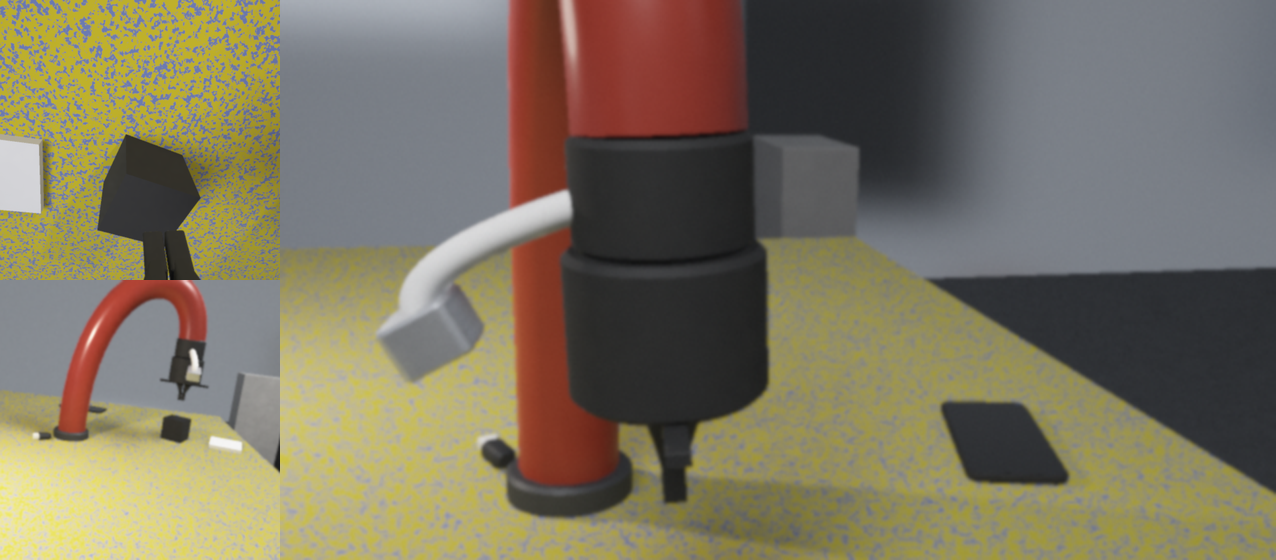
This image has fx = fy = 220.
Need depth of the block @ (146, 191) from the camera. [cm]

16.5 cm

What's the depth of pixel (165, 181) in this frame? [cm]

17.0 cm

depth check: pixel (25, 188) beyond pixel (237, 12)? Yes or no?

yes

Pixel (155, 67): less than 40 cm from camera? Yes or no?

yes

